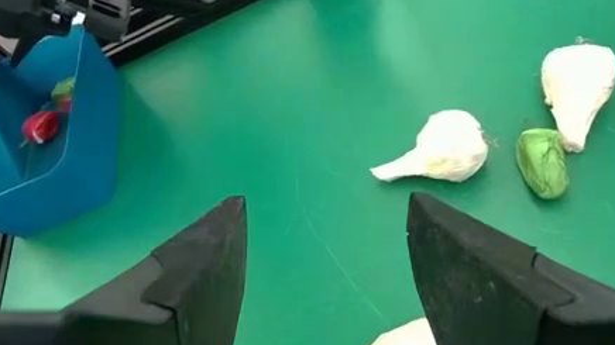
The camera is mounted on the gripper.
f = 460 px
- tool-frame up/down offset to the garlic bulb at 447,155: Down: 47 mm
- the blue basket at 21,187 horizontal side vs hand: Left
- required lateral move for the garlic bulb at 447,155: Right
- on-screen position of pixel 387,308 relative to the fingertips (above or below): Below
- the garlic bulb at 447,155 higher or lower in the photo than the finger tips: Higher
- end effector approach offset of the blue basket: 213 mm
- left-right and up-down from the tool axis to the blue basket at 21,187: Left: 208 mm, then down: 101 mm
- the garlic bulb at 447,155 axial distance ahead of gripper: 148 mm
